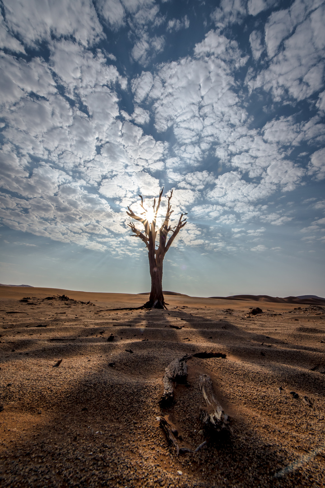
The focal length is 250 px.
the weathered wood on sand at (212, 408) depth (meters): 0.77
